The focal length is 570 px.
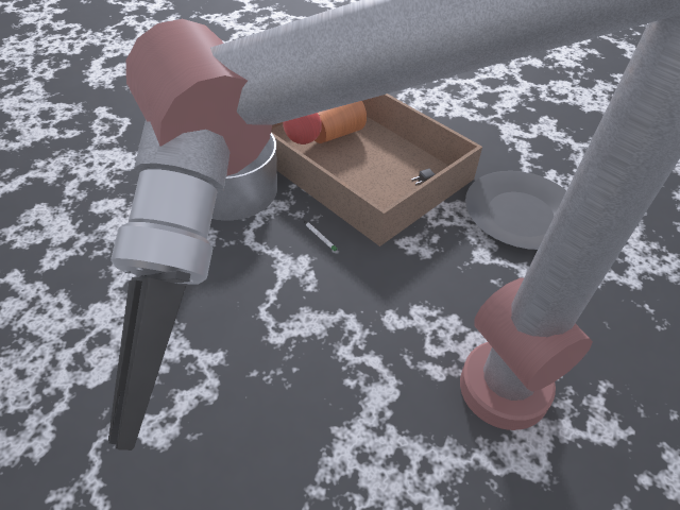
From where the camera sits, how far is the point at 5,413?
2.366 ft

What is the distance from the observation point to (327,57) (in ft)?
1.32

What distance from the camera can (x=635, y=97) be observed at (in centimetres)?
43.1

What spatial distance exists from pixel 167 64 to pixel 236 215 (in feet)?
1.81

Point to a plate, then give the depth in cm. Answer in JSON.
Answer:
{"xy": [514, 206], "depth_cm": 101.3}

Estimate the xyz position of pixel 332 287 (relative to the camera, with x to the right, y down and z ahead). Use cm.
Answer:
(-1.2, 5.0, 87.9)

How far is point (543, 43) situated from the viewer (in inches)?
15.29

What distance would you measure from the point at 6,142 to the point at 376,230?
2.462 feet

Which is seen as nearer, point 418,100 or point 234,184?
point 234,184

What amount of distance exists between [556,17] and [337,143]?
2.524 ft

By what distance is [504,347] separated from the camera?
0.65 metres

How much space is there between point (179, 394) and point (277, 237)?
0.31m

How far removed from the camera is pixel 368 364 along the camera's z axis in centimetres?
78.6

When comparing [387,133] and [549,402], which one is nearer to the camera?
[549,402]

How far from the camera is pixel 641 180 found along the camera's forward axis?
0.46 meters

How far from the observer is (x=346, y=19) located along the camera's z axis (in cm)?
39.8

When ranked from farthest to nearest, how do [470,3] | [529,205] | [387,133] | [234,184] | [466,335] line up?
[387,133] → [529,205] → [234,184] → [466,335] → [470,3]

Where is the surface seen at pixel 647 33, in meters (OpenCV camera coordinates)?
(0.226, -0.163, 0.416)
